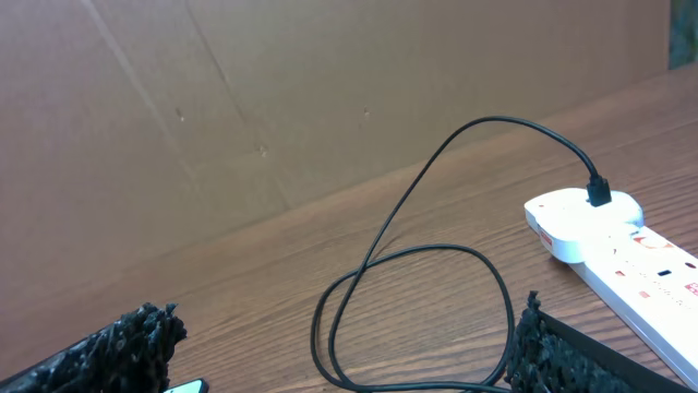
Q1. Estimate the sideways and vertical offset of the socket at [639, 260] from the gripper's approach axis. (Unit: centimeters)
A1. right 22 centimeters / down 8 centimeters

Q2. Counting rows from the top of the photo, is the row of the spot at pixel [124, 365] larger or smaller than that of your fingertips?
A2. larger

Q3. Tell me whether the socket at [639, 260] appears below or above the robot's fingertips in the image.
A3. above

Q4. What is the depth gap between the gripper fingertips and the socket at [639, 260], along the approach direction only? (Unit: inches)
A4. ~6 inches

